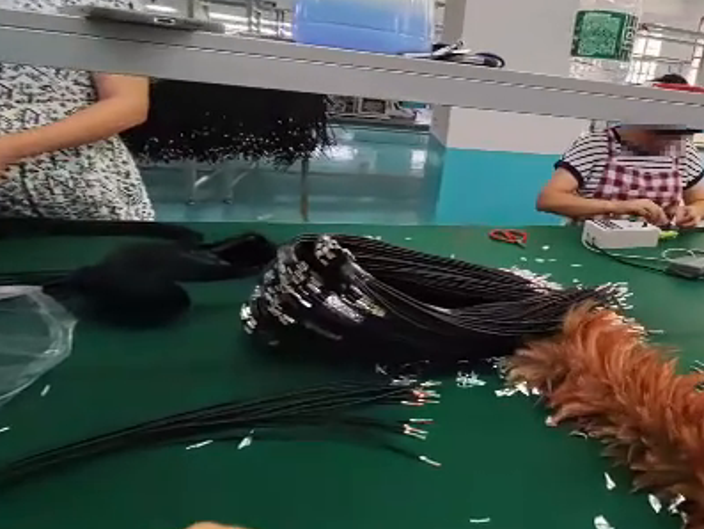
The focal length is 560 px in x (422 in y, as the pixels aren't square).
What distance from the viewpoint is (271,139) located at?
202.3 cm

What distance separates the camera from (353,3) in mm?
457

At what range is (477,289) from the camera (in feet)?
2.911

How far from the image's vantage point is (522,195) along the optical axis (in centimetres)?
244.6

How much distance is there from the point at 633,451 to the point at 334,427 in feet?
0.944

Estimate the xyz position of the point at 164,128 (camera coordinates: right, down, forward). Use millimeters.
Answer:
(-565, -589, 2024)

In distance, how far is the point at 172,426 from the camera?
0.659 m

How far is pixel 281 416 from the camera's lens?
2.147 feet

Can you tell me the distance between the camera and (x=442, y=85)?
0.429 metres

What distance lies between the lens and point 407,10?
0.457 m

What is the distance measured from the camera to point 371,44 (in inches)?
18.60

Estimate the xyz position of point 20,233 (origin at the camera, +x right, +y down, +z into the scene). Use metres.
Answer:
(-0.790, -0.135, 1.826)

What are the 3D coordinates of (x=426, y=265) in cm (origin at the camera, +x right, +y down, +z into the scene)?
(11.1, 0.2, 89.4)
